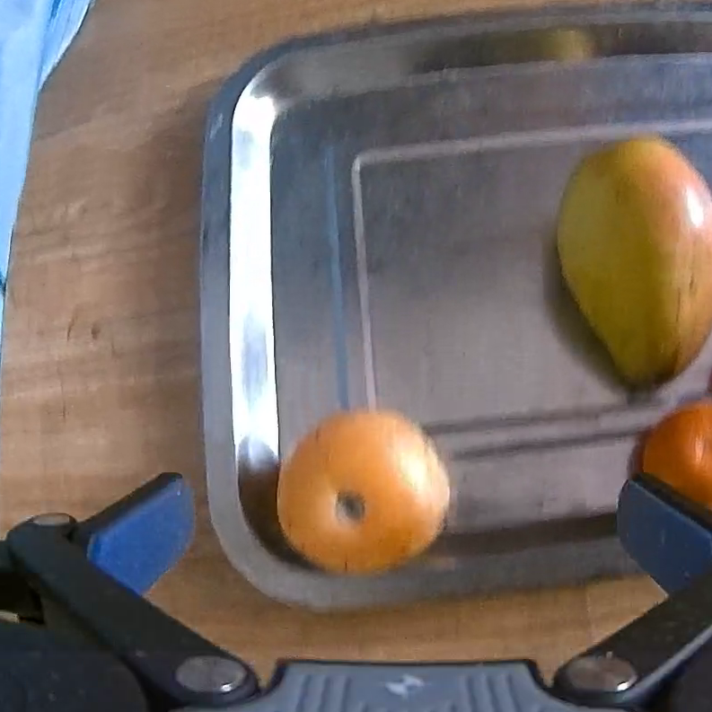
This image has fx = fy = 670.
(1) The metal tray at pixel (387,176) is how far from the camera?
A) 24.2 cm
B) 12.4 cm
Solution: A
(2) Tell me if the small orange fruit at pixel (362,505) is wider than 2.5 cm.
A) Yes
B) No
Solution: A
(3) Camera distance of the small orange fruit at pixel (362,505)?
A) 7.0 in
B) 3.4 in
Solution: A
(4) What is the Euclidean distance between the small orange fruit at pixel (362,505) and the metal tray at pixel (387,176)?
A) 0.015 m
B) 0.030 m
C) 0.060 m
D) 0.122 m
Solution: D
